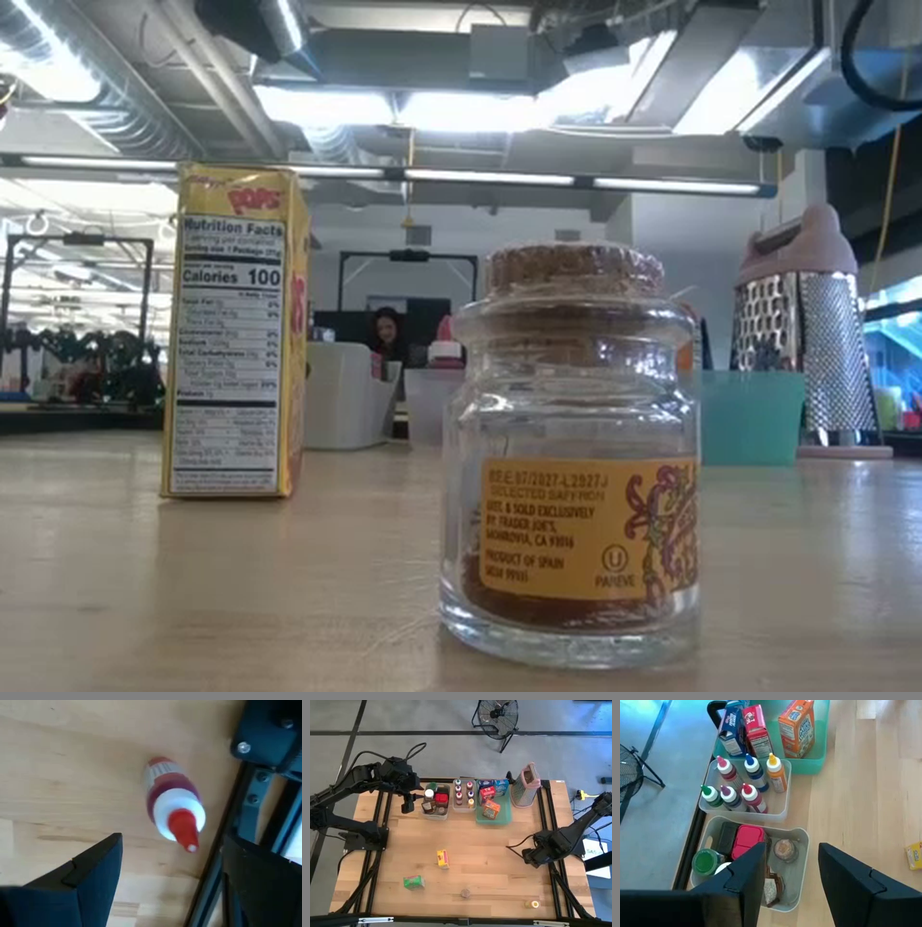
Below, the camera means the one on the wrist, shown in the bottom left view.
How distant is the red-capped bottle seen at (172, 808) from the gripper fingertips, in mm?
18
